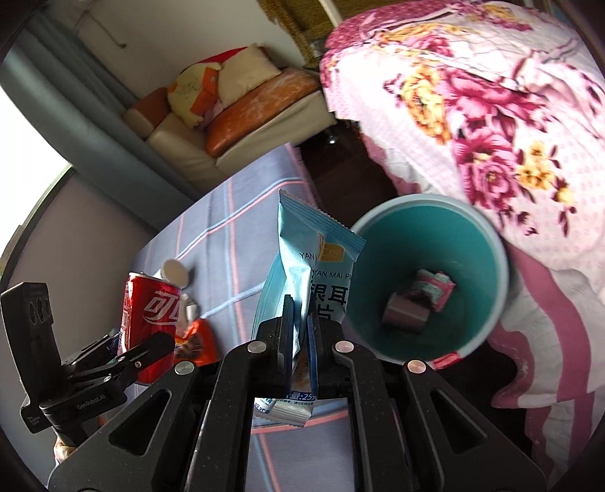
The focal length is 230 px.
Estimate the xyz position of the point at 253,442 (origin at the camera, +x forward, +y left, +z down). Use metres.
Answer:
(0.182, 0.049, 0.216)

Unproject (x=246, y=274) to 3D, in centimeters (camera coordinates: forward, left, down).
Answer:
(30.9, 7.1, 4.2)

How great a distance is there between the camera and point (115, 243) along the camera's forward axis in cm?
70.8

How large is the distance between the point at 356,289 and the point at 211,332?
218mm

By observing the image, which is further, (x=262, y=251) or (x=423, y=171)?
(x=423, y=171)

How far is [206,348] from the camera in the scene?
26.3cm

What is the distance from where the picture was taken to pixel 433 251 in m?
0.376

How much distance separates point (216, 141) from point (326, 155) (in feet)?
1.924

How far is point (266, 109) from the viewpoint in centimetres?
95.0

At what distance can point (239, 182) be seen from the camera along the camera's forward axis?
17.97 inches

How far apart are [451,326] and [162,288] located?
453 mm

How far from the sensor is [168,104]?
1.081 metres

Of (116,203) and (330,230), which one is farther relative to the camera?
(116,203)

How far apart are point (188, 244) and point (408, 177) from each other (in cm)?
50.2

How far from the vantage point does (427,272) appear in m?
0.429

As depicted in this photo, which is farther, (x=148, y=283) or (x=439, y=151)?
(x=439, y=151)

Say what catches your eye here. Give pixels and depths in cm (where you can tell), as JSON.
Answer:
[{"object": "teal bin", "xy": [488, 265], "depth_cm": 23.2}, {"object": "light blue snack wrapper", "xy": [306, 265]}]

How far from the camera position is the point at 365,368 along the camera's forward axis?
0.065 metres
